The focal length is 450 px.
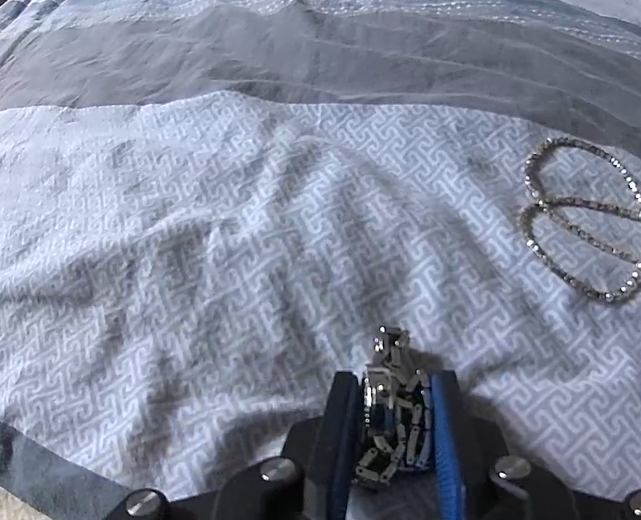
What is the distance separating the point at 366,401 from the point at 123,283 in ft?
0.311

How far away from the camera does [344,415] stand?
0.091 metres

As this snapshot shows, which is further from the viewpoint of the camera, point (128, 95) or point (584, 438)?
point (128, 95)

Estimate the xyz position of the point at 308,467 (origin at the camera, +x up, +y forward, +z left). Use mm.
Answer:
(-38, 77, 3)

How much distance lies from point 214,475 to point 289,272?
6.6 cm

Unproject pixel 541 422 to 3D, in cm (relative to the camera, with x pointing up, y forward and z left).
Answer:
(-4.5, 10.5, -5.9)

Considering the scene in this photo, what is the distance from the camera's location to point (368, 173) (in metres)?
0.169

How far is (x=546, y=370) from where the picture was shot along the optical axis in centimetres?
11.4

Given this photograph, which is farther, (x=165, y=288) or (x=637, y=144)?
(x=637, y=144)

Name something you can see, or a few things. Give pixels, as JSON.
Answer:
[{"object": "bunched silver link bracelet", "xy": [392, 418]}, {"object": "crystal chain bracelet", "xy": [598, 222]}]

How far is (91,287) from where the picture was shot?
0.149 meters

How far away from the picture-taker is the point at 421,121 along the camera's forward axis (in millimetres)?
188

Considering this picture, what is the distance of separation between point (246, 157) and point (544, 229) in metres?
0.121

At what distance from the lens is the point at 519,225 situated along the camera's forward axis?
148 millimetres

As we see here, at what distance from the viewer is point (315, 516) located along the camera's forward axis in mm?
67

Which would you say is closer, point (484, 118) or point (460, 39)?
point (484, 118)

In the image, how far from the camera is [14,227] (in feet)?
0.586

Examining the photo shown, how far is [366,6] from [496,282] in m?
0.260
